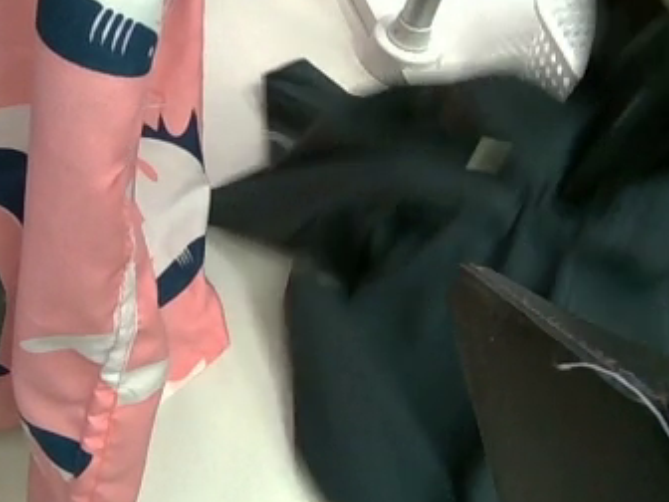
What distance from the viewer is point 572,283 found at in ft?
1.358

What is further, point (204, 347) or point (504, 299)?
point (204, 347)

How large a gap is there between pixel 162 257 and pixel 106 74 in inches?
10.82

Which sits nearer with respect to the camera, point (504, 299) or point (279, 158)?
point (504, 299)

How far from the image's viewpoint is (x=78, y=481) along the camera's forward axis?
248 mm

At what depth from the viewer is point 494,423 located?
0.442 ft

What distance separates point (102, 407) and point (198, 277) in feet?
0.686

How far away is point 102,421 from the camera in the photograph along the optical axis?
23.6 cm

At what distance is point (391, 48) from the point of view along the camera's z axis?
584 millimetres

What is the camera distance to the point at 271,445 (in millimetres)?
418

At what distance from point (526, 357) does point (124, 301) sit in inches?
4.87

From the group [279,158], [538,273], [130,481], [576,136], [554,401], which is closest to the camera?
[554,401]

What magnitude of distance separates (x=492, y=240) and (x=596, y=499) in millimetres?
326

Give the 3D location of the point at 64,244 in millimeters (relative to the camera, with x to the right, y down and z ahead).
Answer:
(-69, -2, 191)

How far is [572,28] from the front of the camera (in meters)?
0.637

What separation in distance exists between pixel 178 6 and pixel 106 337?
25.5 cm

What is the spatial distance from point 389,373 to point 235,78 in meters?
0.262

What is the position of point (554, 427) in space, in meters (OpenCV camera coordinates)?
(0.029, 0.023, 0.111)

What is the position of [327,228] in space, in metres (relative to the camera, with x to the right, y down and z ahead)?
(-0.005, -0.013, 0.446)

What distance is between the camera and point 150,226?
430mm

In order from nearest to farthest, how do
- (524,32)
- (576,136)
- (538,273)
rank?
(576,136), (538,273), (524,32)

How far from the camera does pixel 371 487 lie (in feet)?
1.271
